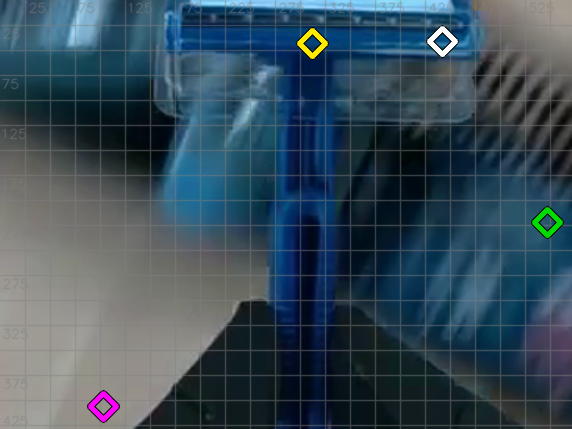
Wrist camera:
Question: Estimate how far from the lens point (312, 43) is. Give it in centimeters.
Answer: Approximately 9.5 centimeters.

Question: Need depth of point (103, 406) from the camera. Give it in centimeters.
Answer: Approximately 21.8 centimeters.

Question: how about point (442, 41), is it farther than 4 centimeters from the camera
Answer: Yes.

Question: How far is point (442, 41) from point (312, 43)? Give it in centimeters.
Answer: Approximately 1.8 centimeters.

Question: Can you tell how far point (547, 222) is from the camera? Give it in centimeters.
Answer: Approximately 23.2 centimeters.

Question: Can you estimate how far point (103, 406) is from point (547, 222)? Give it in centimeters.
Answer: Approximately 15.6 centimeters.

